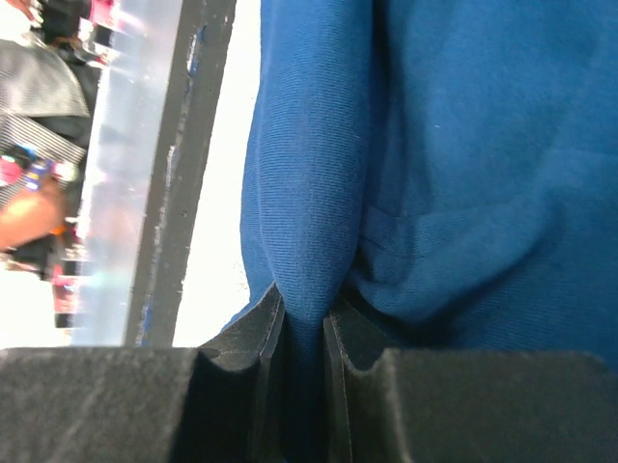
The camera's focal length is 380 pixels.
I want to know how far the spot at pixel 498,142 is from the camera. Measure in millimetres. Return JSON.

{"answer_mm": 101}

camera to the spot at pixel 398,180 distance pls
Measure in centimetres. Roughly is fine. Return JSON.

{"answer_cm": 12}

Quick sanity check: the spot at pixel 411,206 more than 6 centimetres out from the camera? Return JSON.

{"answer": true}

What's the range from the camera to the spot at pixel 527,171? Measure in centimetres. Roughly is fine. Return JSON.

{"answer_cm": 10}

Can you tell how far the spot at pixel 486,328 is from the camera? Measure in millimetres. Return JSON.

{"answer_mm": 98}

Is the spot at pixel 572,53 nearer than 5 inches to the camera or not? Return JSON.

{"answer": true}

